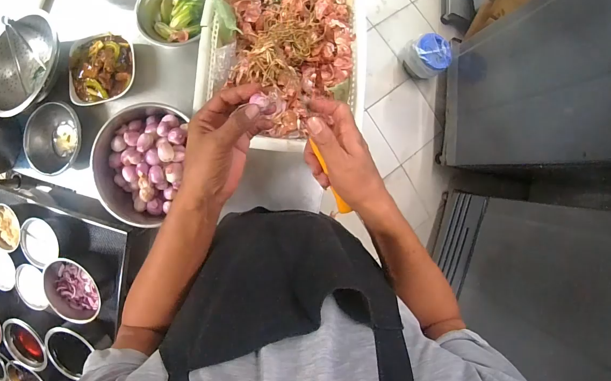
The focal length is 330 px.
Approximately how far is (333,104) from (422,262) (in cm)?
22.6

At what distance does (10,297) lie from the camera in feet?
1.969

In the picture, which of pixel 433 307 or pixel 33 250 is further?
pixel 33 250

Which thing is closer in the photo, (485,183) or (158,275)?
(158,275)

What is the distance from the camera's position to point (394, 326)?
11.38 inches

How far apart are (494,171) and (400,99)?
591 mm

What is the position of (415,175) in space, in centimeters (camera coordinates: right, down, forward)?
(53.9, -6.0, 154.2)

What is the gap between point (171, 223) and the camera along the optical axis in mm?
366

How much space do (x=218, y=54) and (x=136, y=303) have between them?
0.400 m

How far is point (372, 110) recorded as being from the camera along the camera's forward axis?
1512 millimetres

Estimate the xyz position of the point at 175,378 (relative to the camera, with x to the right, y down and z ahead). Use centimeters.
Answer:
(-9.4, 15.4, 21.9)

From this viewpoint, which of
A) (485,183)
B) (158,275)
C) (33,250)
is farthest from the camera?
(485,183)

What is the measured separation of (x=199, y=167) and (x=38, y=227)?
1.755ft

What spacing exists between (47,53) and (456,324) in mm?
920

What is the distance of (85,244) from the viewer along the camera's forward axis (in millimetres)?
651

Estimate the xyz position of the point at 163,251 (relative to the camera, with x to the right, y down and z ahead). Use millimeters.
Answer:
(-170, 79, 374)

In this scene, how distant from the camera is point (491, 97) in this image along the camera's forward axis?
114.0cm

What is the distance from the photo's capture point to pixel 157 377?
0.741ft

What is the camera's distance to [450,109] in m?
1.359

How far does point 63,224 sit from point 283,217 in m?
0.585

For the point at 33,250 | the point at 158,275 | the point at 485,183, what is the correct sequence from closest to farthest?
1. the point at 158,275
2. the point at 33,250
3. the point at 485,183

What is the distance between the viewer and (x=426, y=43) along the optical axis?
4.163ft
